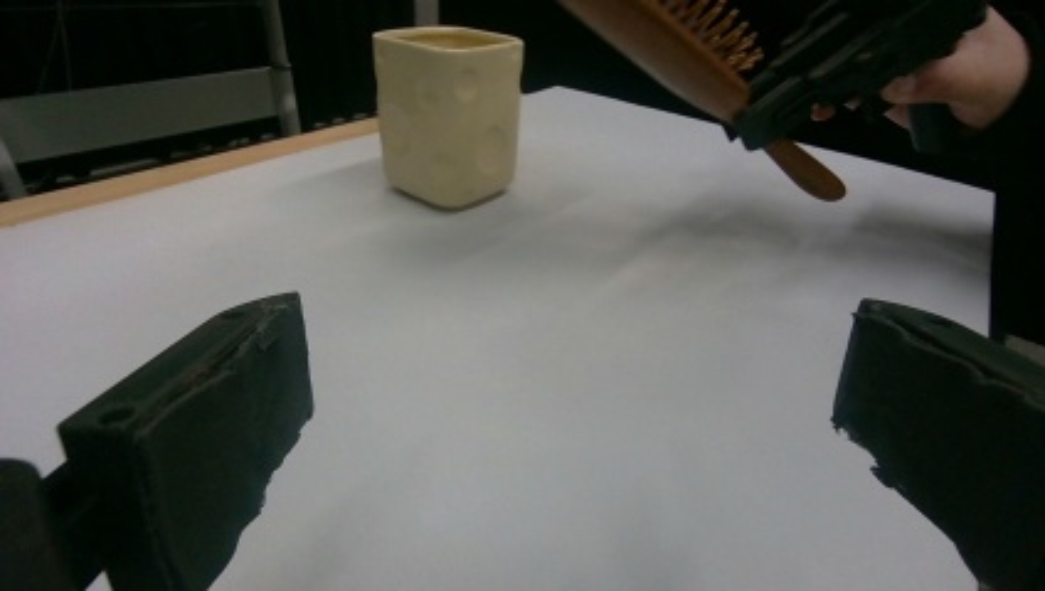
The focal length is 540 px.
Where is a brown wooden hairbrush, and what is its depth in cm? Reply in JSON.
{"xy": [676, 35], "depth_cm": 26.4}
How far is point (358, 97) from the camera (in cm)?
240.0
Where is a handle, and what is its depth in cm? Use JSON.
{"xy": [812, 176], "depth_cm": 33.4}
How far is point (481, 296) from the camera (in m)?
0.30
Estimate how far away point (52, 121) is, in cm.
136.0
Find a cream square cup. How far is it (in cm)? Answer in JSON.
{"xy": [447, 67], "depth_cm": 32.7}
